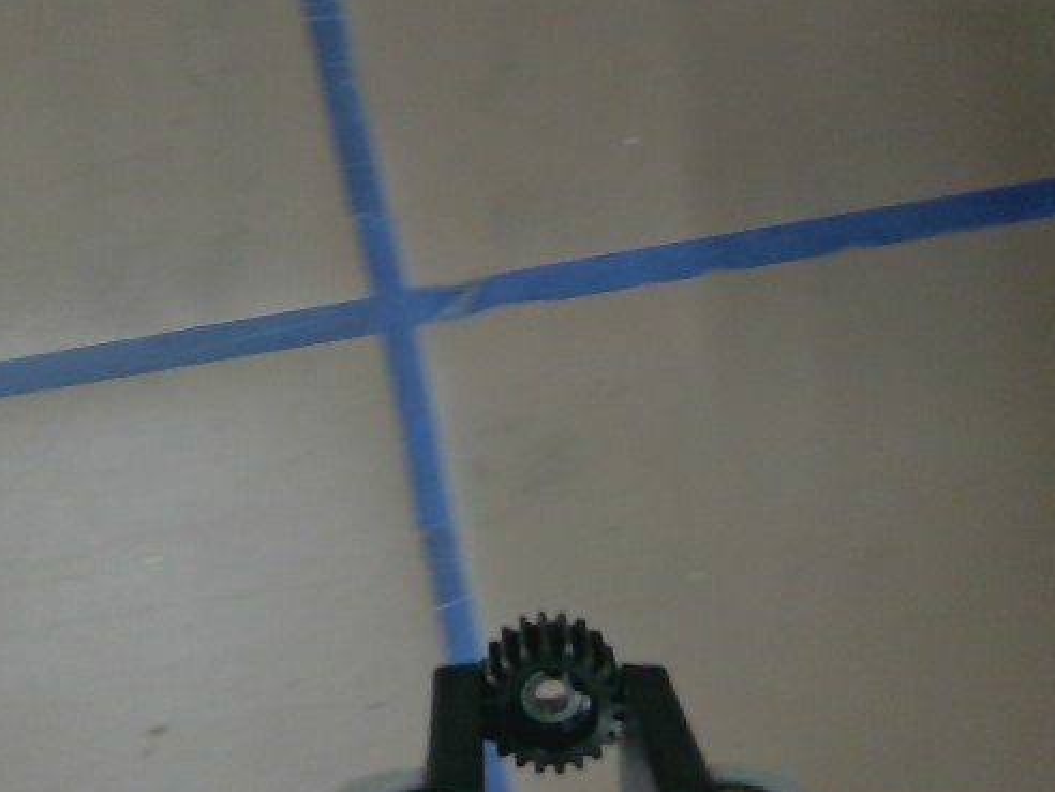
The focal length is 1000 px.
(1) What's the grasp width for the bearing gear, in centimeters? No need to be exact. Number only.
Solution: 2
